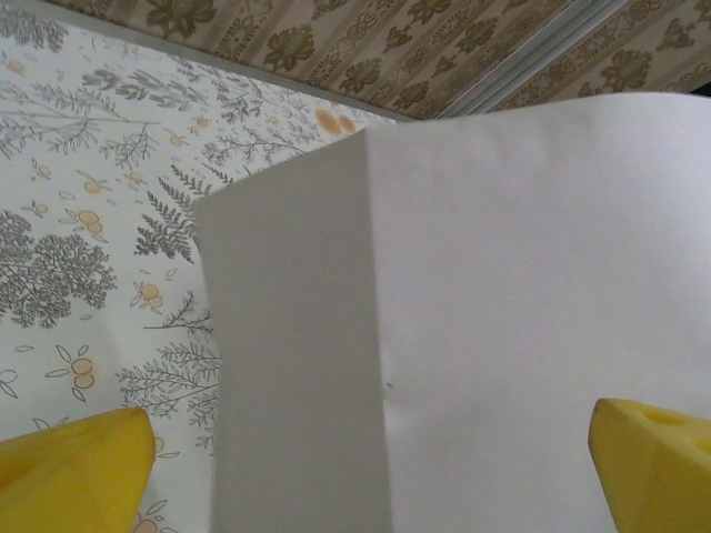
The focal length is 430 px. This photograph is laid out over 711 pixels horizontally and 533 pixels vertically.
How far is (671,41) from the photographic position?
25.41 inches

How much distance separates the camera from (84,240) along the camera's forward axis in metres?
0.26

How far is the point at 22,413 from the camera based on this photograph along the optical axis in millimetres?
206

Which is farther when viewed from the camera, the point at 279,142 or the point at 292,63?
the point at 292,63

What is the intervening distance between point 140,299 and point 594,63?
2.533ft

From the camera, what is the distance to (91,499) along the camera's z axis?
7.6 centimetres

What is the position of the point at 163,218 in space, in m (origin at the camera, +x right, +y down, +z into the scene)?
(-0.141, -0.035, 0.311)

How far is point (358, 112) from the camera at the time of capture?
0.62 m

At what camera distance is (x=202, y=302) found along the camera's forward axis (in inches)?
11.86

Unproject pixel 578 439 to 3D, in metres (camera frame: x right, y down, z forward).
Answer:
(0.073, 0.058, 0.144)

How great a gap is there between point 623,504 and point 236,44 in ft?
1.73

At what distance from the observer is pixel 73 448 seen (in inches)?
2.90

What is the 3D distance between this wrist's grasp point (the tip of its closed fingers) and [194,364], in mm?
214

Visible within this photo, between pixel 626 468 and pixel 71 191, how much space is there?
1.030ft

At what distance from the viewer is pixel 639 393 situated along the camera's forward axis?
0.14 meters

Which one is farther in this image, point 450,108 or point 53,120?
point 450,108

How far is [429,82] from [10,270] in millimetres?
659

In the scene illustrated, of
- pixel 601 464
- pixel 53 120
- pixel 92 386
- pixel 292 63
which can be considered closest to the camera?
pixel 601 464

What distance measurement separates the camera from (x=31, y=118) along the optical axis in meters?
0.28

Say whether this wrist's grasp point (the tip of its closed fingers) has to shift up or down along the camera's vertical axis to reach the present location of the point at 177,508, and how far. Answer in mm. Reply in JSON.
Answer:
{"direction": "down", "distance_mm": 96}

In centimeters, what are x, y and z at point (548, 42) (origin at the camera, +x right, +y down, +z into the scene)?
(32.1, -38.2, 72.8)

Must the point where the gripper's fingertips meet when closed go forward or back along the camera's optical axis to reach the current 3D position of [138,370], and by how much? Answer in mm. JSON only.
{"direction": "forward", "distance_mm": 157}

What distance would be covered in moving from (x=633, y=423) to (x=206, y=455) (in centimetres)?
24.1

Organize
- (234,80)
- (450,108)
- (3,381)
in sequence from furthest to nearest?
(450,108) > (234,80) > (3,381)

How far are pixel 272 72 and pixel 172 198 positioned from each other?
0.954 feet

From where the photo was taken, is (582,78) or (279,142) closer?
(279,142)

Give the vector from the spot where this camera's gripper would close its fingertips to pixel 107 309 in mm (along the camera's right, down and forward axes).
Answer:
(-151, -9, 161)
